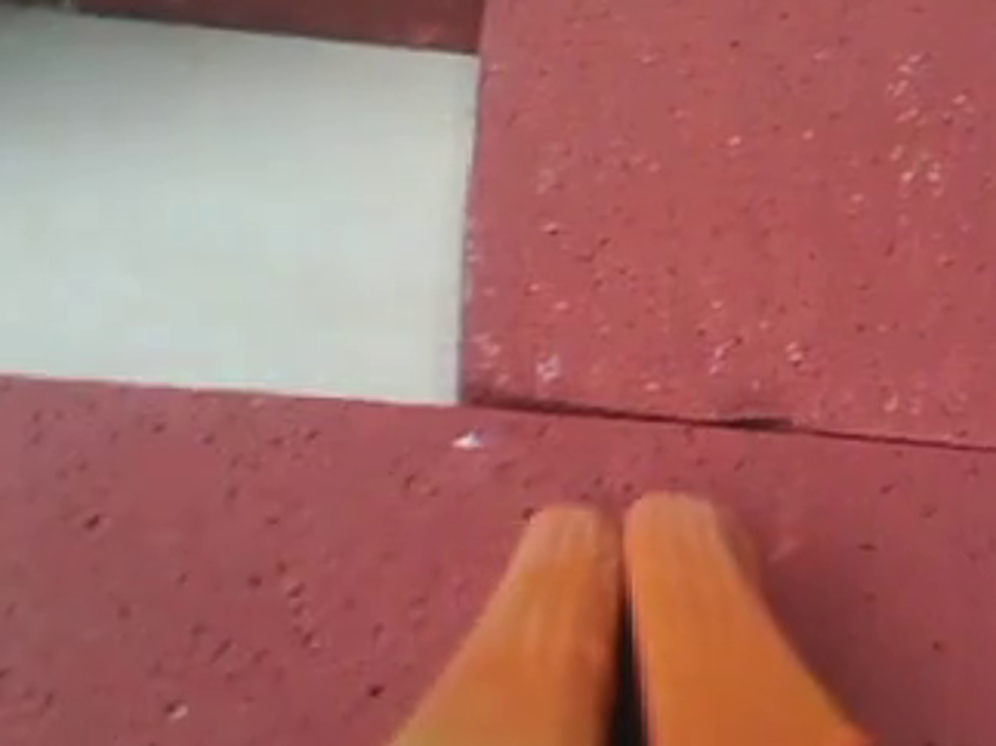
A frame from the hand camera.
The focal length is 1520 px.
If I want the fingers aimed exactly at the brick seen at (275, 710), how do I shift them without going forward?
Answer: Left by 6.3 centimeters and down by 10.8 centimeters.
